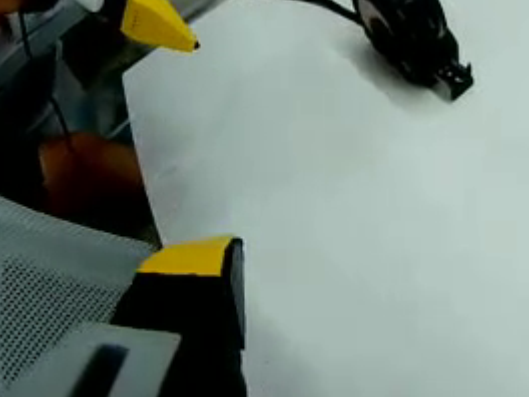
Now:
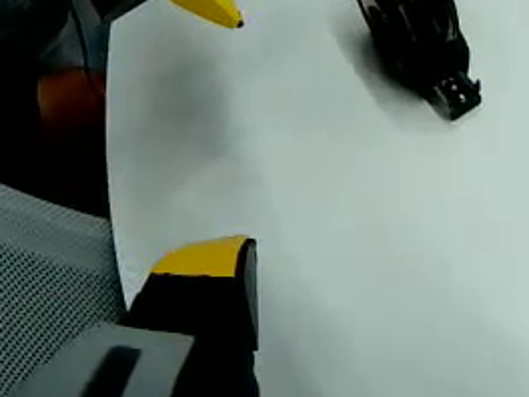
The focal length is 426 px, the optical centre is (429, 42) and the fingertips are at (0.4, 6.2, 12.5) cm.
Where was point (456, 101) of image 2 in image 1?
[454, 83]
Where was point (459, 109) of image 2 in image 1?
[458, 90]
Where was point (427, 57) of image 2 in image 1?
[425, 52]
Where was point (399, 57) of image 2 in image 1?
[403, 57]
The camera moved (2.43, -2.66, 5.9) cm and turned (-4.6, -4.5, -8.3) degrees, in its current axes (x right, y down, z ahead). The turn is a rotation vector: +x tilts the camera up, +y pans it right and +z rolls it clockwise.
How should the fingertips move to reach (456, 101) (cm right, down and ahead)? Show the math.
Same point in image 1: (454, 83)
Lens distortion: small
Corrected for the turn = (454, 83) rotated by (4.6, 4.5, 8.3) degrees = (484, 55)
Disparity in y = 55 − 101 = -46 px
Pixels from centre = 55 − 42 = 13 px
Depth = (focal length × move down − pixels from centre × move ahead) / disparity = (426 × (-2.66) − 13 × 5.9) / (-46) = (-1133.16 − 76.7) / (-46) = -1209.86 / (-46) = 26.3 cm
Right of the camera = (x − centre x) × depth / focal length = (456 − 429) × 26.3 / 426 = 1.7 cm
Down from the camera = (y − centre y) × depth / focal length = (101 − 42) × 26.3 / 426 = 3.6 cm
From the fingertips = (right, down, depth) − fingertips = (1.7, 3.6, 26.3) − (0.4, 6.2, 12.5) = (1.3, -2.6, 13.8) cm
Between the fingers? no
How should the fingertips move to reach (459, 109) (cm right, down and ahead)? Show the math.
Same point in image 1: (458, 90)
Lens distortion: small
Corrected for the turn = (458, 90) rotated by (4.6, 4.5, 8.3) degrees = (487, 62)
Disparity in y = 62 − 109 = -47 px
Pixels from centre = 62 − 42 = 20 px
Depth = (focal length × move down − pixels from centre × move ahead) / disparity = (426 × (-2.66) − 20 × 5.9) / (-47) = (-1133.16 − 118) / (-47) = -1251.16 / (-47) = 26.6 cm
Right of the camera = (x − centre x) × depth / focal length = (459 − 429) × 26.6 / 426 = 1.9 cm
Down from the camera = (y − centre y) × depth / focal length = (109 − 42) × 26.6 / 426 = 4.2 cm
From the fingertips = (right, down, depth) − fingertips = (1.9, 4.2, 26.6) − (0.4, 6.2, 12.5) = (1.5, -2.0, 14.1) cm
Between the fingers? no
